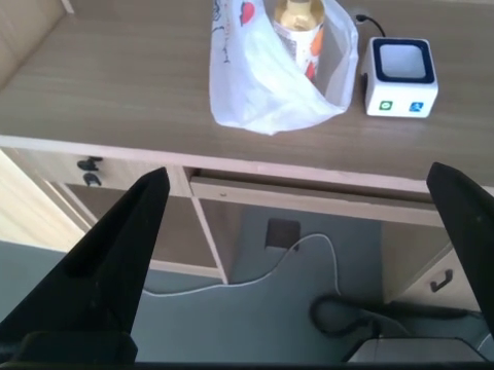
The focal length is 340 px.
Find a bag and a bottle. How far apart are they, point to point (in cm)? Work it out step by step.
Bag: at (269, 102), depth ≈ 43.4 cm
Bottle: at (289, 16), depth ≈ 43.4 cm
Gap in the image plane ≈ 11.4 cm
Depth gap = 43.4 − 43.4 = 0.0 cm
Total distance = √(gap in the image plane² + depth gap²) = √(11.4² + 0.0²) = 11.4 cm
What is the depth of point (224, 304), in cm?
107.8
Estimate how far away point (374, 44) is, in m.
0.519
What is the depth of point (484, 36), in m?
0.652
